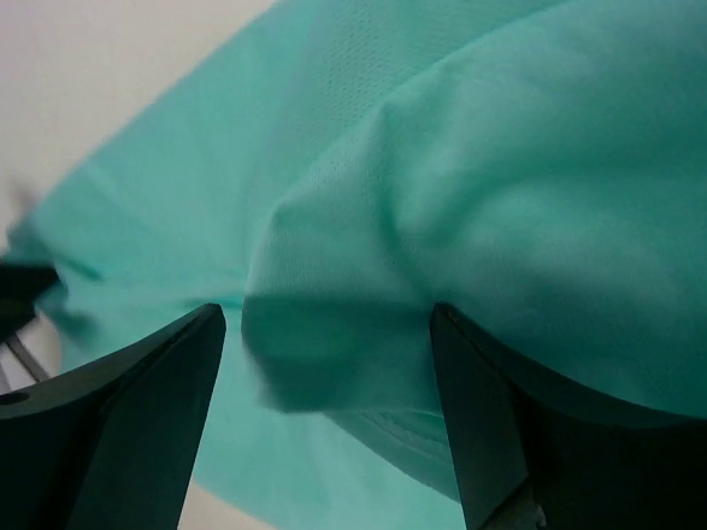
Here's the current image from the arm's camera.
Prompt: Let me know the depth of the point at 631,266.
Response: 10.6 centimeters, roughly.

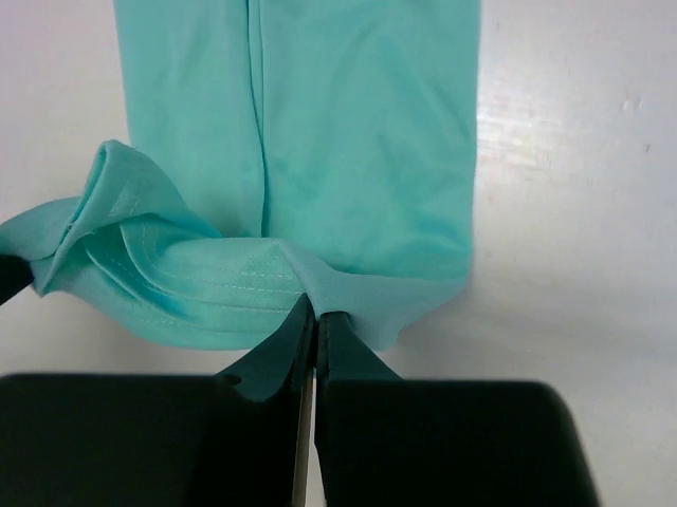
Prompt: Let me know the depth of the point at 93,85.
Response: 28.8 centimeters, roughly.

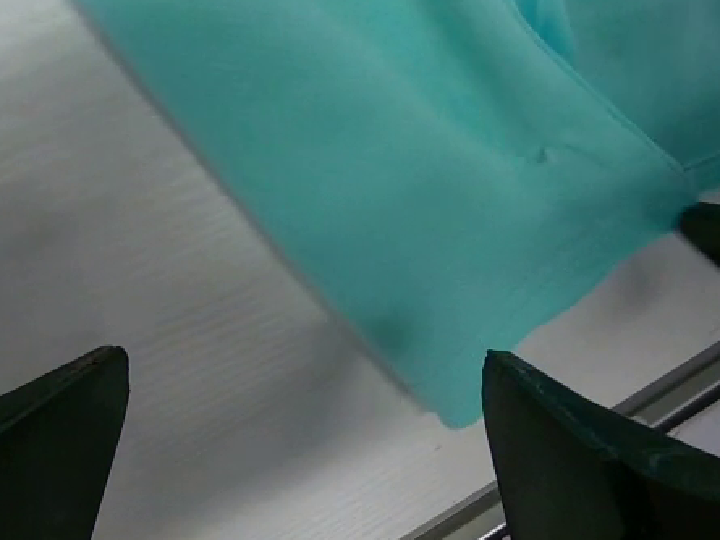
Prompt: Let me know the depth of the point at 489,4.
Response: 17.2 centimeters, roughly.

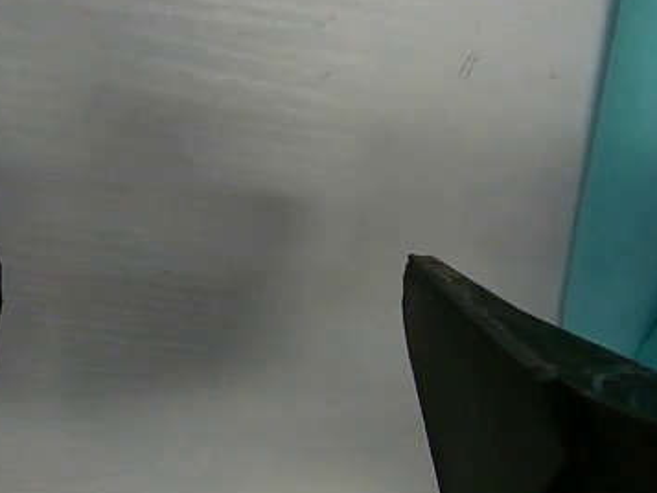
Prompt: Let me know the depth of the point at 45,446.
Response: 21.9 centimeters, roughly.

